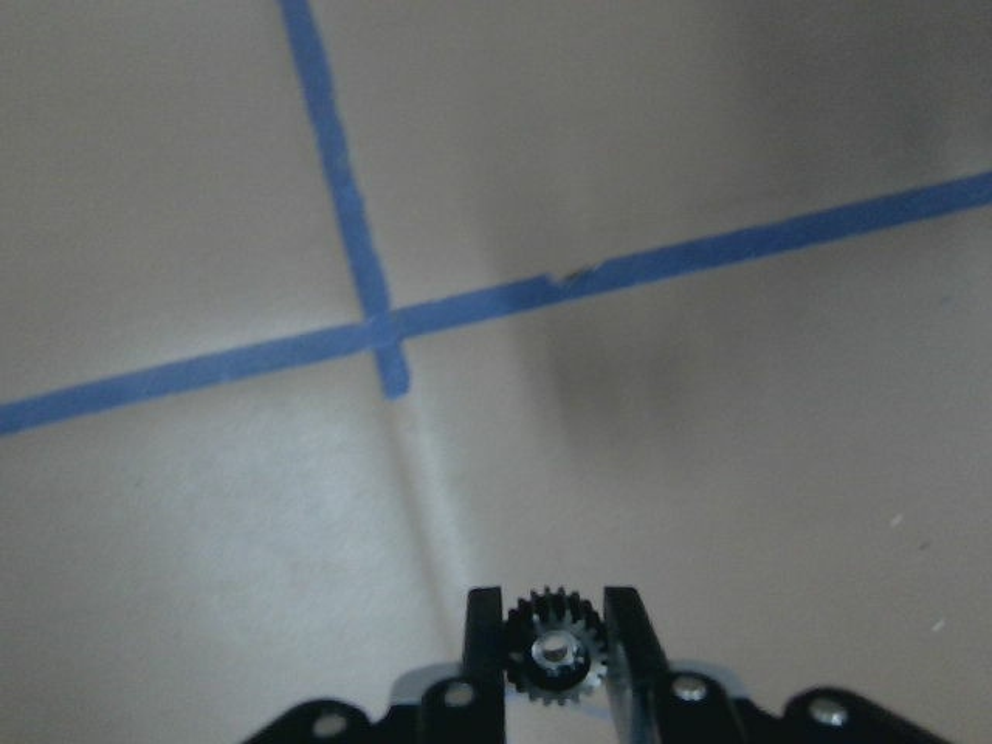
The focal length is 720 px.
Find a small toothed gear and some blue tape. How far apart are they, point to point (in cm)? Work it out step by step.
Small toothed gear: pixel (555, 634), depth ≈ 13.7 cm
Blue tape: pixel (301, 30), depth ≈ 21.3 cm
Difference across the image ≈ 16.6 cm
Depth difference = 21.3 − 13.7 = 7.6 cm
Total distance = √(difference across the image² + depth difference²) = √(16.6² + 7.6²) = 18.3 cm
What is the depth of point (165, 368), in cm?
22.5
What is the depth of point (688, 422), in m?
0.228
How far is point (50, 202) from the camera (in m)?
0.219
